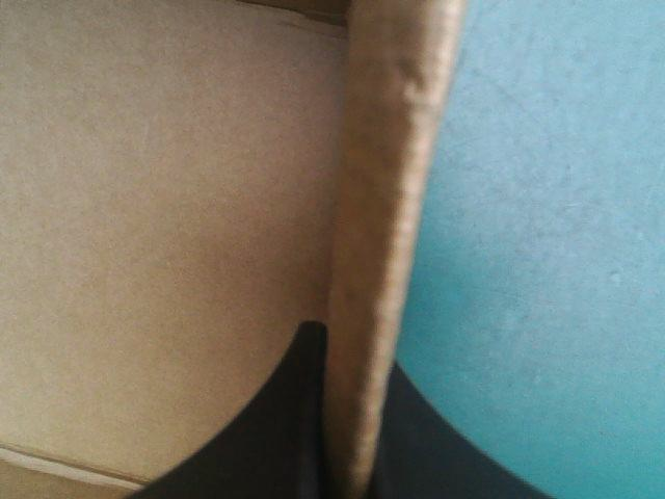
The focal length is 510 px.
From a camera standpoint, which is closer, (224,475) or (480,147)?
(224,475)

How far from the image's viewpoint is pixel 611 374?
17.5cm

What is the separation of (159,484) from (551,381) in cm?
15.2

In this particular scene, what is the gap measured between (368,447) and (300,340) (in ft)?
0.126

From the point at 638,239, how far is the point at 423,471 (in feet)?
0.460

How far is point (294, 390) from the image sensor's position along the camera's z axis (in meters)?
0.087

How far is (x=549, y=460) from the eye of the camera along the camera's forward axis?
0.588 ft

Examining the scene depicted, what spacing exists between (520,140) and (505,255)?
3.8 cm

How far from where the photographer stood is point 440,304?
177 mm

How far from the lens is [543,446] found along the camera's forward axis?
0.587ft

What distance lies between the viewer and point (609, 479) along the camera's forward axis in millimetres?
179

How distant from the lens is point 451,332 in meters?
0.178

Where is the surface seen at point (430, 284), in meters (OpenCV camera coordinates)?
(0.034, 0.020, 0.176)

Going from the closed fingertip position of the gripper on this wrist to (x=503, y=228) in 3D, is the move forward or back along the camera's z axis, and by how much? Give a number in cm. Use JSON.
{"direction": "forward", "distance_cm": 5.0}

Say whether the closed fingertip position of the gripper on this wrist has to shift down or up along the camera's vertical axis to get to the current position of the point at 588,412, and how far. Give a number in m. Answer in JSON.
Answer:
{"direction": "down", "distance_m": 0.032}

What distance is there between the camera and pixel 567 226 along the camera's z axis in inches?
6.74

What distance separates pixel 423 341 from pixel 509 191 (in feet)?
0.193

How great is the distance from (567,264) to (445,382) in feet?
0.189

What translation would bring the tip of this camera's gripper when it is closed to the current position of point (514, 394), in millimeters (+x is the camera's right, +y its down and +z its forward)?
(62, 26, 56)

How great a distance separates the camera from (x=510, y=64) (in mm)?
165

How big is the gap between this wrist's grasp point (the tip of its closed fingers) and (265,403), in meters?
0.041

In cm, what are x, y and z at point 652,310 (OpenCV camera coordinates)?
(10.6, 2.8, 17.1)

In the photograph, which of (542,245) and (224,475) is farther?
(542,245)

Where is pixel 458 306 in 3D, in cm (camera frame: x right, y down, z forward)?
(4.4, 2.8, 17.6)
